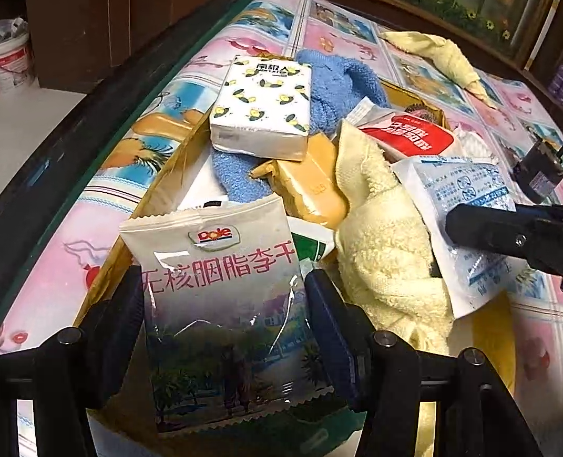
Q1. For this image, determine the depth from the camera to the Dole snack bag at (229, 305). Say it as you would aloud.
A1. four inches

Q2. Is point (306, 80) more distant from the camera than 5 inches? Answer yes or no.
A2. yes

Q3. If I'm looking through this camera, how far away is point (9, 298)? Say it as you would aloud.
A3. five inches

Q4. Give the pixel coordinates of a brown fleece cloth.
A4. not visible

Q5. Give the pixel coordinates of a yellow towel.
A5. (382, 242)

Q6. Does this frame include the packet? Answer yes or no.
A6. yes

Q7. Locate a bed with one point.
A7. bed not found

